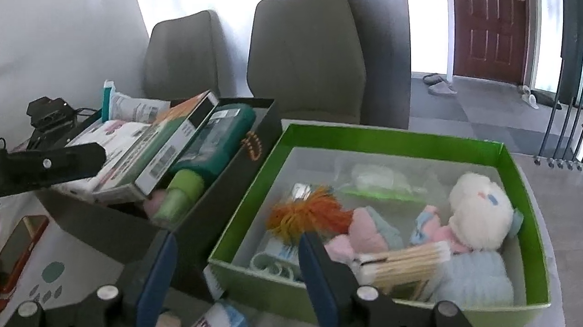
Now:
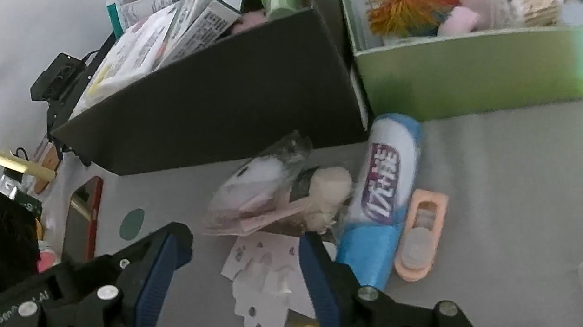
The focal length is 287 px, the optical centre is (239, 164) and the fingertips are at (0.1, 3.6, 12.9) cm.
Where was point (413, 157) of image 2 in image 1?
out of view
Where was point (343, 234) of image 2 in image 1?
out of view
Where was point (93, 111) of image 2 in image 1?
[49, 191]
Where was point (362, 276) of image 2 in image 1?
out of view
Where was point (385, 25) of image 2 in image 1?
[275, 227]
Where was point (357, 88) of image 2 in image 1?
[210, 275]
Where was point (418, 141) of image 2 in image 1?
out of view
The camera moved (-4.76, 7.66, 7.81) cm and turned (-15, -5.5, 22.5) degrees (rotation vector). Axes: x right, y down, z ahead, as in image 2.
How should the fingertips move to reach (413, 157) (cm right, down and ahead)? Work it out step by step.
In image 1: out of view, so can't triangulate
Depth by eye ≈ 14.0 cm
Right of the camera ≈ 9.8 cm
Down from the camera ≈ -0.4 cm
From the fingertips = (right, down, depth) − fingertips = (9.8, -0.4, 14.0) − (0.1, 3.6, 12.9) = (9.7, -4.0, 1.1) cm
Between the fingers? no
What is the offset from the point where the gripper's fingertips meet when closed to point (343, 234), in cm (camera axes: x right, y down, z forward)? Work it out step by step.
In image 1: out of view, so can't triangulate
Depth by eye ≈ 13.9 cm
Right of the camera ≈ 5.4 cm
Down from the camera ≈ 3.7 cm
From the fingertips = (right, down, depth) − fingertips = (5.4, 3.7, 13.9) − (0.1, 3.6, 12.9) = (5.3, 0.1, 1.0) cm
Between the fingers? no
